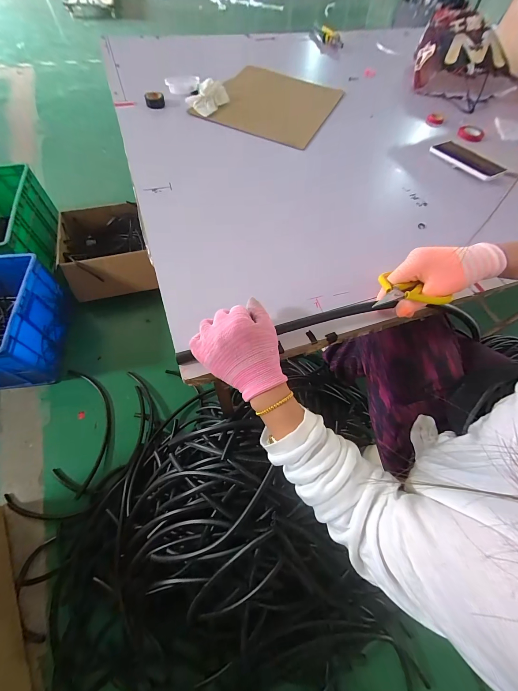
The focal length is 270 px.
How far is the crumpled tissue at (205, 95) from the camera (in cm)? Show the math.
Edge pixels: (189, 107), (222, 84)
Physical size ≈ 9.8 cm
Apparent size = √((222 - 189)² + (107 - 84)²) = 40 px
Distance from the camera = focal length · physical size / apparent size = 270 · 9.8 / 40 = 66.2 cm
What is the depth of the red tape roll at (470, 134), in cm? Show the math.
Edge pixels: (458, 130), (483, 137)
Physical size ≈ 7.0 cm
Apparent size = √((483 - 458)² + (137 - 130)²) = 26 px
Distance from the camera = focal length · physical size / apparent size = 270 · 7.0 / 26 = 72.7 cm
